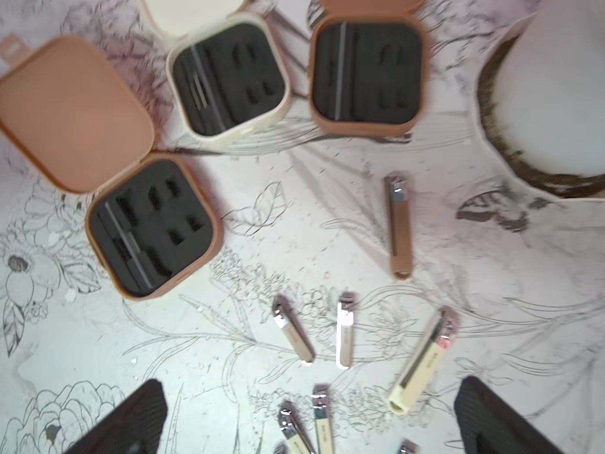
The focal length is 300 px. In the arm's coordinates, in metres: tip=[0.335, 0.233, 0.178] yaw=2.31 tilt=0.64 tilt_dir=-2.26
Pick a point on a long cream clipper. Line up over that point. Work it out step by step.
Long cream clipper: pixel (421, 356)
Spot straight below the gripper: (331, 323)
Offset right in the picture ~ 0.073 m
Offset up in the picture ~ -0.021 m
Picture right, in the arm's axes = (cos(yaw), sin(yaw)) = (cos(2.31), sin(2.31)) = (-0.674, 0.739)
Picture up, in the arm's axes = (-sin(yaw), cos(yaw)) = (-0.739, -0.674)
Move = offset right * picture right + offset up * picture up = 0.073 * (-0.674, 0.739) + (-0.021) * (-0.739, -0.674) = (-0.034, 0.068) m
New position = tip + move = (0.335, 0.233) + (-0.034, 0.068) = (0.301, 0.301) m
Length of the move = sqrt((-0.034)**2 + 0.068**2) = 0.076 m
Lined up to begin with (within 0.02 m)? 0.076 >= 0.02, so no
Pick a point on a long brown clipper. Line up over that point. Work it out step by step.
Long brown clipper: pixel (398, 223)
Spot straight below the gripper: (331, 323)
Offset right in the picture ~ 0.059 m
Offset up in the picture ~ 0.083 m
Picture right, in the arm's axes = (cos(yaw), sin(yaw)) = (cos(2.31), sin(2.31)) = (-0.674, 0.739)
Picture up, in the arm's axes = (-sin(yaw), cos(yaw)) = (-0.739, -0.674)
Move = offset right * picture right + offset up * picture up = 0.059 * (-0.674, 0.739) + 0.083 * (-0.739, -0.674) = (-0.101, -0.012) m
New position = tip + move = (0.335, 0.233) + (-0.101, -0.012) = (0.234, 0.221) m
Length of the move = sqrt((-0.101)**2 + (-0.012)**2) = 0.102 m
Lined up to begin with (within 0.02 m)? 0.102 >= 0.02, so no
